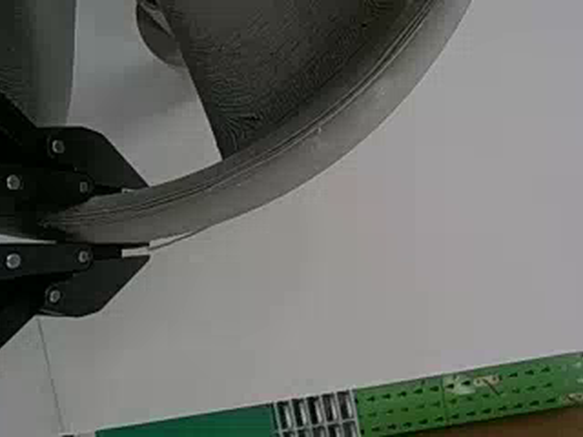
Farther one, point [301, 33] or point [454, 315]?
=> point [454, 315]
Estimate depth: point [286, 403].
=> roughly 106.7 cm
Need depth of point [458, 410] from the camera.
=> roughly 119.4 cm
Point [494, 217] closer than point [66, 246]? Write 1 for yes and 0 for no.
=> 0
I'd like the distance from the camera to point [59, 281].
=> roughly 11.1 cm
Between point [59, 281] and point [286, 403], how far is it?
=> roughly 107.5 cm
